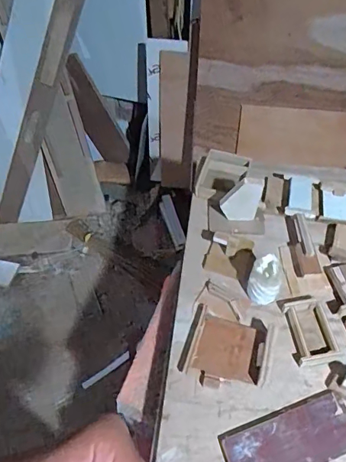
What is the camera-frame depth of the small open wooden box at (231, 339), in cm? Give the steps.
Edges: (185, 341), (267, 365)
Real span across the view ~ 15.8 cm
Span in the image = sqrt((267 - 185)**2 + (365 - 341)**2) = 85 px
Focal length ~ 430 px
Distance from the camera = focal length * real span / span in the image = 430 * 15.8 / 85 = 79.9 cm
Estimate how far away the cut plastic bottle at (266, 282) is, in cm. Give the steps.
Edges: (271, 254), (259, 305)
Real span across the view ~ 10.5 cm
Span in the image = sqrt((271 - 259)**2 + (305 - 254)**2) = 52 px
Distance from the camera = focal length * real span / span in the image = 430 * 10.5 / 52 = 86.8 cm
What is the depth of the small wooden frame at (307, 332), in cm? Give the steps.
Edges: (299, 299), (314, 365)
Real span across the view ~ 13.0 cm
Span in the image = sqrt((314 - 299)**2 + (365 - 299)**2) = 68 px
Distance from the camera = focal length * real span / span in the image = 430 * 13.0 / 68 = 82.2 cm
